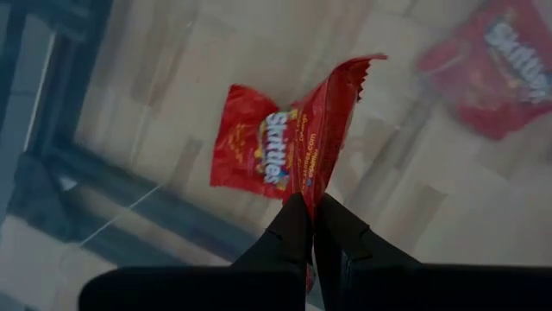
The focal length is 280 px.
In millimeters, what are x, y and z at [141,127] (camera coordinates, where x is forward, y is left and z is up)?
(229, 113, 25)

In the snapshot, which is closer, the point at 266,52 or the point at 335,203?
the point at 335,203

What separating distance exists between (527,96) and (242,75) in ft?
0.629

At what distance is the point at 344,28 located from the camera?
194 millimetres

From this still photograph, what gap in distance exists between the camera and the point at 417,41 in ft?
0.621

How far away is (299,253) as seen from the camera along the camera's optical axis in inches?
2.48

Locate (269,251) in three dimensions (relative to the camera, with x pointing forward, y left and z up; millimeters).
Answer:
(63, 2, -21)

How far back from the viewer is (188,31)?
8.21 inches

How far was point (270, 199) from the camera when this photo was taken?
0.226 metres

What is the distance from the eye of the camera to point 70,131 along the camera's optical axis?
23.4 cm

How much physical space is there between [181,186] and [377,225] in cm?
16.2

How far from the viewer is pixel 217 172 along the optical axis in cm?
21.7

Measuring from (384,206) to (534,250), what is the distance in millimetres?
114

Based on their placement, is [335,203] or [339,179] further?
[339,179]

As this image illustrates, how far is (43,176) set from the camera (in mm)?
225

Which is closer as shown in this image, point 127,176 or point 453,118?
point 453,118

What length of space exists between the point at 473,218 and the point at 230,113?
19.7cm

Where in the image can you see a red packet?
(328,121)
